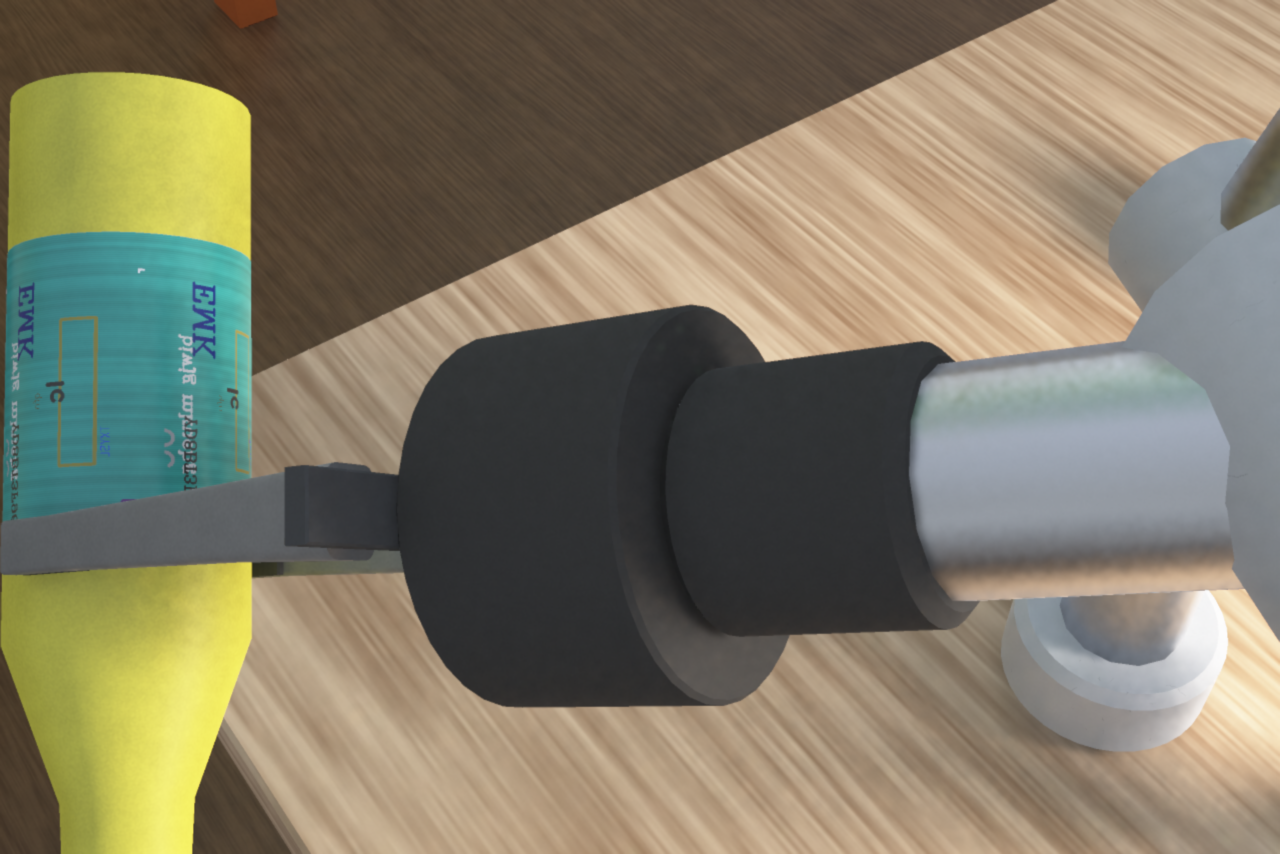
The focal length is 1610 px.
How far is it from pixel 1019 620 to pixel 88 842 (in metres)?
0.327

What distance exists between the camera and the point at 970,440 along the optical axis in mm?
271

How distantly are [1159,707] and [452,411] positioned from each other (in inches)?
13.11

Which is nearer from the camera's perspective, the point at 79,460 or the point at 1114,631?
the point at 79,460

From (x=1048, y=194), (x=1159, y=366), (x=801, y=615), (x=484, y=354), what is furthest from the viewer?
(x=1048, y=194)

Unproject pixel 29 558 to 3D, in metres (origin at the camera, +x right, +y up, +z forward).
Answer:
(-0.139, -0.030, 0.367)

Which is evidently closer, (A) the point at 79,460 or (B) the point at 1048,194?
(A) the point at 79,460

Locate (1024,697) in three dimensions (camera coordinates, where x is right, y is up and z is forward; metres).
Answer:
(0.138, -0.097, 0.577)

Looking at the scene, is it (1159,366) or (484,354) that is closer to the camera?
(1159,366)

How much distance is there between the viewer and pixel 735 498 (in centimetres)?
28.7

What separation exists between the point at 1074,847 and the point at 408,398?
32.2cm

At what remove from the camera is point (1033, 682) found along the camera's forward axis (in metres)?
0.567

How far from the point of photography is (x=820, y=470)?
279 mm

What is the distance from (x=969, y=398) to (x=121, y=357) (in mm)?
211

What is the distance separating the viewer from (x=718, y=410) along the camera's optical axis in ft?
0.971

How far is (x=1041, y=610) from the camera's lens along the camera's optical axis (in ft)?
1.870

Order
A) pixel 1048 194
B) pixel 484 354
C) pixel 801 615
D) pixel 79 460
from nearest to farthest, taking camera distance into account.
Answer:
pixel 801 615 < pixel 484 354 < pixel 79 460 < pixel 1048 194

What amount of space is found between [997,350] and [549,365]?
0.436 m

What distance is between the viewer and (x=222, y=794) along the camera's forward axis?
138.1 cm

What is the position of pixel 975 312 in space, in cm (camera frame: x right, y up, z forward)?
(15.1, 5.1, 72.2)

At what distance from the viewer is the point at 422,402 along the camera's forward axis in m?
0.318

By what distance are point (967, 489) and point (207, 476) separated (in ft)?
0.661

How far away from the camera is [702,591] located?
0.297 m
